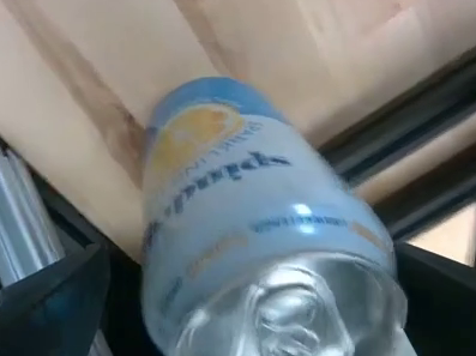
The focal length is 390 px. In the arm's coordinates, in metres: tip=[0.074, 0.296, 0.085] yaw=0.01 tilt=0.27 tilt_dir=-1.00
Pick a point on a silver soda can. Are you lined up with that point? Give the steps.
Silver soda can: pixel (275, 301)
Where the gripper would land: (257, 265)
Offset right in the image: about 0.001 m
Offset up in the image: about 0.004 m
Image right, in the arm's axes = (cos(yaw), sin(yaw)) = (cos(0.01), sin(0.01)) = (1.000, 0.010)
Image up, in the arm's axes = (-sin(yaw), cos(yaw)) = (-0.010, 1.000)
Move = offset right * image right + offset up * image up = 0.001 * (1.000, 0.010) + 0.004 * (-0.010, 1.000) = (0.001, 0.004) m
New position = tip + move = (0.074, 0.296) + (0.001, 0.004) = (0.075, 0.300) m
Length of the move = sqrt(0.001^2 + 0.004^2) = 0.004 m
Lined up (within 0.02 m)? 0.004 < 0.02, so yes
